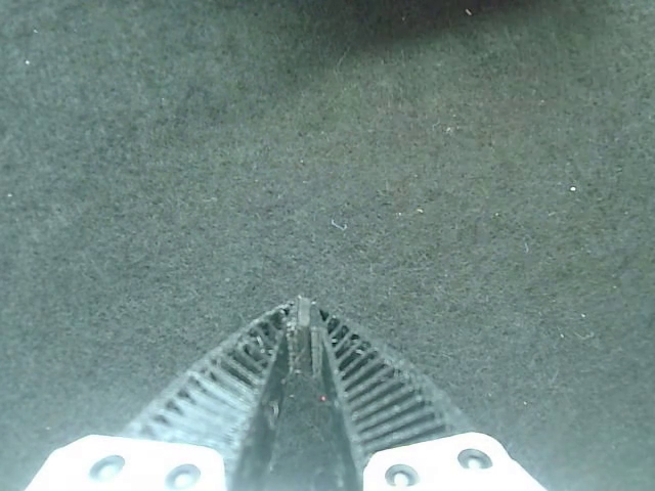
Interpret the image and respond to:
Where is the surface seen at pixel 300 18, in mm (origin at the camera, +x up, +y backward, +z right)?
(72, -152, -7)

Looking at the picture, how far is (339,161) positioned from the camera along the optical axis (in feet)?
0.485

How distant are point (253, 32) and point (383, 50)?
0.043 metres

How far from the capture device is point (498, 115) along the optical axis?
5.70 inches

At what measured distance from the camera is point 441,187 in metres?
0.144

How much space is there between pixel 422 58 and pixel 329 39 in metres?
0.030

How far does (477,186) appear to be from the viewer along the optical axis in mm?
144

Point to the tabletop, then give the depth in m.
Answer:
(430,165), 0.145 m

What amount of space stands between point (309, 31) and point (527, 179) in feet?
0.274

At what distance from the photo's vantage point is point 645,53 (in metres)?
0.145

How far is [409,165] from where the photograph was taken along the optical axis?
145 millimetres

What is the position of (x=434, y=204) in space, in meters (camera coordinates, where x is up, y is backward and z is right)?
(0.011, -0.144, 0.035)

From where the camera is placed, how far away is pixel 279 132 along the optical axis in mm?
150

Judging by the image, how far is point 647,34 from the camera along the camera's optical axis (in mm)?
146

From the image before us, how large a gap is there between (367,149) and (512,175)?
0.147 feet
